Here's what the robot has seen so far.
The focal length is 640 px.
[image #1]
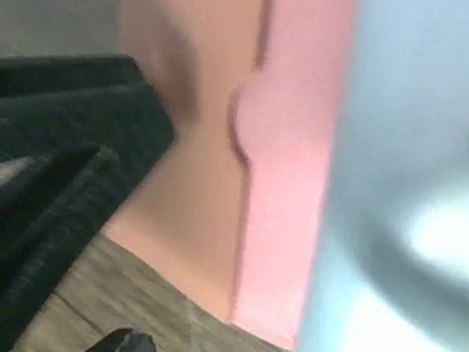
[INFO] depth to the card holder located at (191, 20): 0.153 m
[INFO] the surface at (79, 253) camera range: 0.148 m
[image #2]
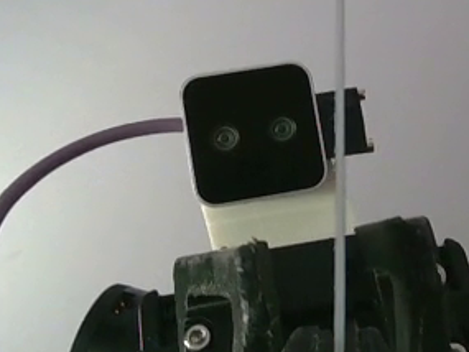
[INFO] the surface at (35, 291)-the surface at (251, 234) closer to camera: the surface at (251, 234)
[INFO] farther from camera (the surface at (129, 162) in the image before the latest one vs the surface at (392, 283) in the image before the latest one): the surface at (129, 162) in the image before the latest one
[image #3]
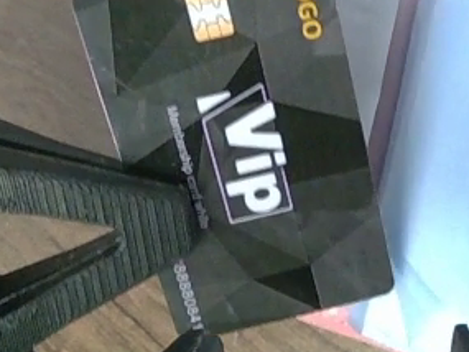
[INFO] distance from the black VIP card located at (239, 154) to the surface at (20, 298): 0.056 m
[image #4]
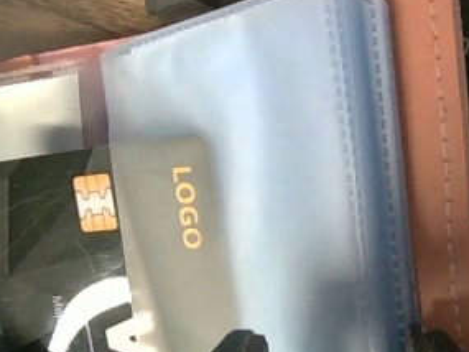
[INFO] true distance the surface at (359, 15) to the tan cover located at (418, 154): 0.022 m
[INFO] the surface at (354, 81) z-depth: 0.091 m
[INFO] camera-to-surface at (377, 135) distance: 0.091 m
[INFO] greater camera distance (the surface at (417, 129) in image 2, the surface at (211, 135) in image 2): the surface at (417, 129) in image 2
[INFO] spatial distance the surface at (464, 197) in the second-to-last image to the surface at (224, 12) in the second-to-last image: 0.069 m
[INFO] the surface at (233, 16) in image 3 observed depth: 0.134 m
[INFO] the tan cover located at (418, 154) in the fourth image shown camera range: 0.090 m
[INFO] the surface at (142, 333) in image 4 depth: 0.129 m
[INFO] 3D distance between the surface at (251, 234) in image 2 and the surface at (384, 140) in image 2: 0.550 m
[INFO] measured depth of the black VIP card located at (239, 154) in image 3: 0.142 m
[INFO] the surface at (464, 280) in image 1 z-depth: 0.101 m
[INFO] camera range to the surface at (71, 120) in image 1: 0.136 m
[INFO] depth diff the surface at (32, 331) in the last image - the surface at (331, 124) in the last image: 0.046 m
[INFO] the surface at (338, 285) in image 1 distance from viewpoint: 0.121 m
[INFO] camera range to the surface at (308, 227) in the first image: 0.140 m
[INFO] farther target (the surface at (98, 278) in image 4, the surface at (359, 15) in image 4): the surface at (98, 278) in image 4
